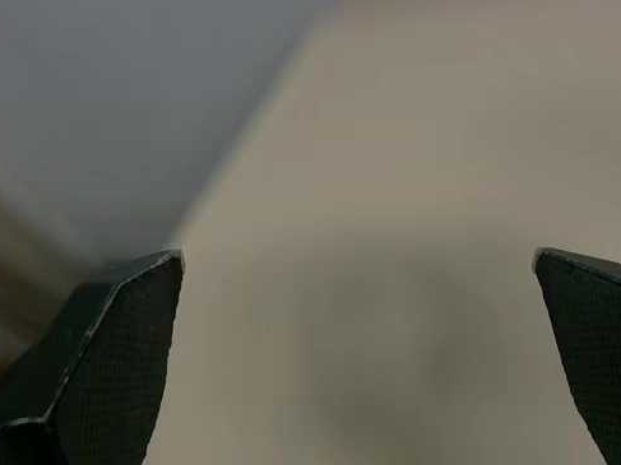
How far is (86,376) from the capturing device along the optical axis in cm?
6.2

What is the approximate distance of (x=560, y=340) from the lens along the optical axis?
94mm

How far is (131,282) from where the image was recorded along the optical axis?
0.253 feet

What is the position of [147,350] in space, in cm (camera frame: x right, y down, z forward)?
(-2.6, 1.9, 8.1)

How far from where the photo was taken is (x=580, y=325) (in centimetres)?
8.5

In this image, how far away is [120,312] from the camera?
7.2 centimetres

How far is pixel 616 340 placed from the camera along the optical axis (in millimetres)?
74

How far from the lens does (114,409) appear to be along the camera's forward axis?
0.068 meters

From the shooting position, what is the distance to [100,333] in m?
0.066

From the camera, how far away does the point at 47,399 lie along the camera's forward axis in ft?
0.185

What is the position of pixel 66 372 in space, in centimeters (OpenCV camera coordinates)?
(-2.9, 1.7, 5.9)

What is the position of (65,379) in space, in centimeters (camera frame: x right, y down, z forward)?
(-2.9, 1.7, 5.9)
